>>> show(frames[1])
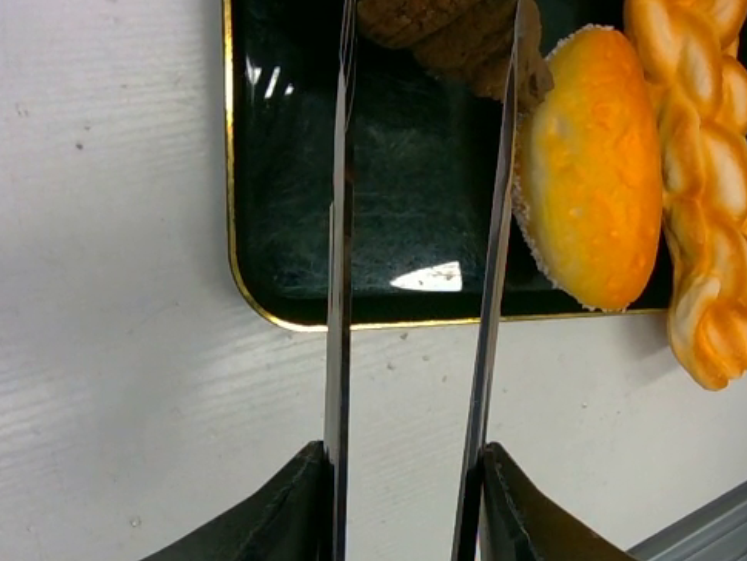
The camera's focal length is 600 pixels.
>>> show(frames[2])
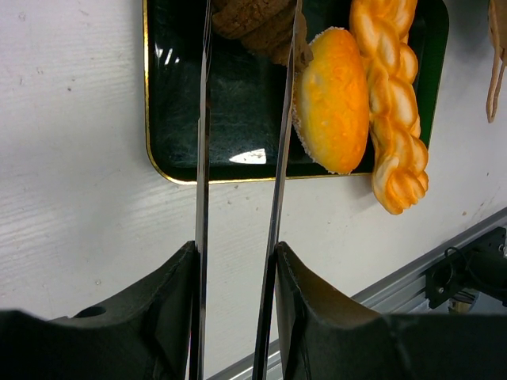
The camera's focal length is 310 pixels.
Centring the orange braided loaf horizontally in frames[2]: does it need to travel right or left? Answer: left
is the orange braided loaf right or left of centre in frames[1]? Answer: right
